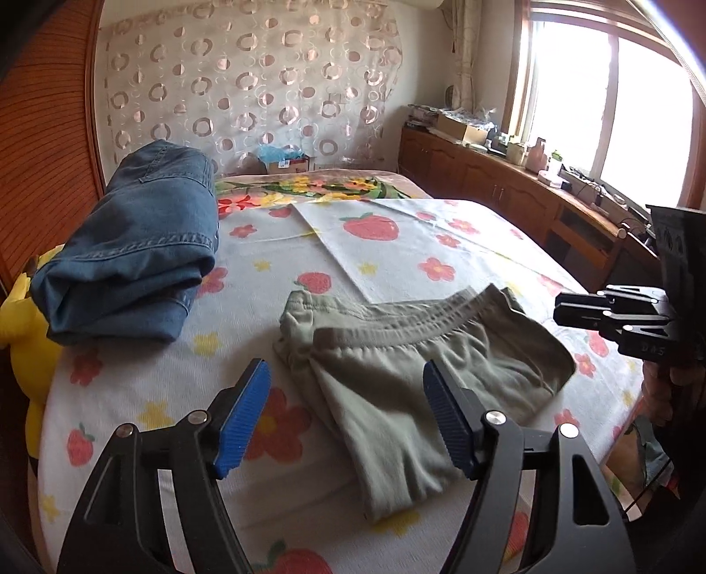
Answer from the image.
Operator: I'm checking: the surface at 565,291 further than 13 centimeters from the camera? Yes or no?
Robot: yes
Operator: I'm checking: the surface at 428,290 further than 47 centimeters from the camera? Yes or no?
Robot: no
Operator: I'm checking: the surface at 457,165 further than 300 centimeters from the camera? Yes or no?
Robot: no
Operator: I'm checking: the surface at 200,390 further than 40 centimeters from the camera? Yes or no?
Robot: no
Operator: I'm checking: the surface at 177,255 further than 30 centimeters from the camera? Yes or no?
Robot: no
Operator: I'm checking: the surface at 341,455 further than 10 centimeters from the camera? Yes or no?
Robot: yes
